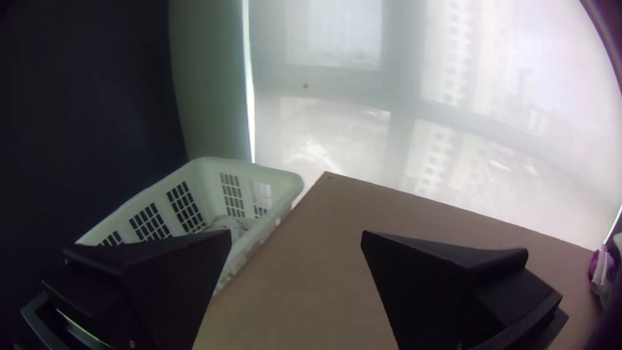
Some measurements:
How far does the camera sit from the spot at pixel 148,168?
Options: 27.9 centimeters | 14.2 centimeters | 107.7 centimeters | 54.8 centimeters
107.7 centimeters
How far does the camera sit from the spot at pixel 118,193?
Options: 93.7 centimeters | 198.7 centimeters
93.7 centimeters
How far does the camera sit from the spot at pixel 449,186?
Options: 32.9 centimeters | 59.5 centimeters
59.5 centimeters
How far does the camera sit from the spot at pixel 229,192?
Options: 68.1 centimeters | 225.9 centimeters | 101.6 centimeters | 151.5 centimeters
68.1 centimeters
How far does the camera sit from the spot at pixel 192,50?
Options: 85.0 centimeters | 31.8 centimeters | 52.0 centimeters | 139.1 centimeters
85.0 centimeters
